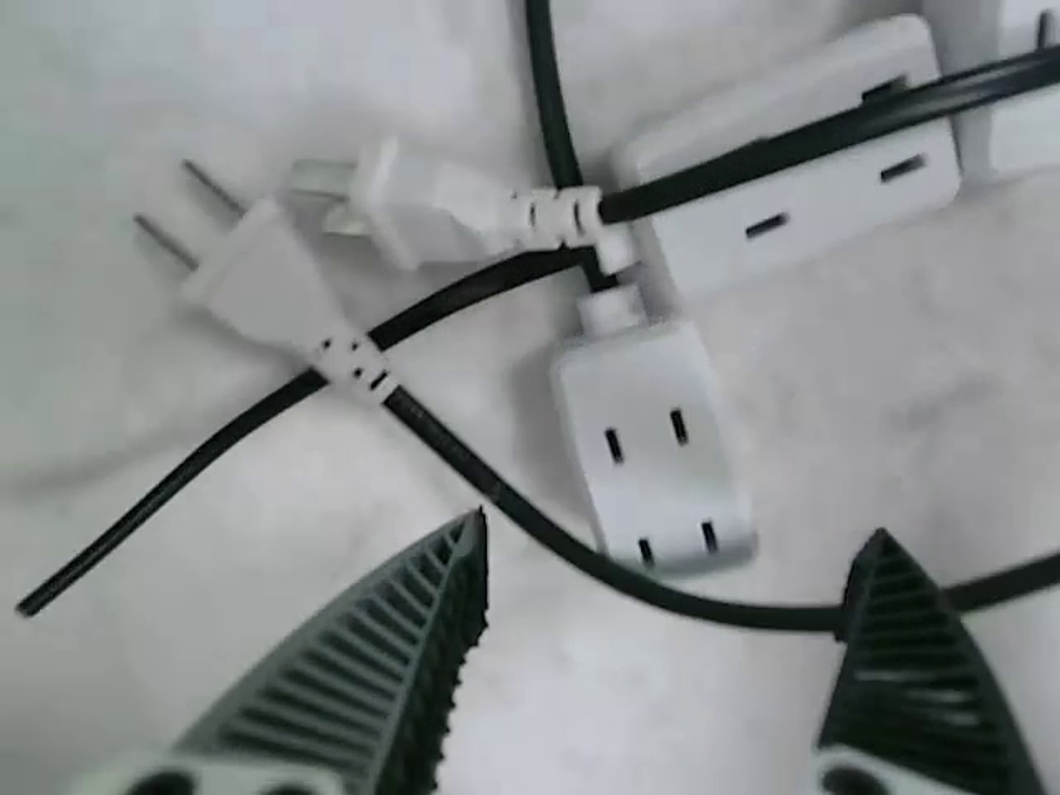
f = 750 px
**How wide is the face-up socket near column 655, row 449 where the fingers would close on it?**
2.5 cm.

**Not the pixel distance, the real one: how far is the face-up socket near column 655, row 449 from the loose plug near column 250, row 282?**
7.1 cm.

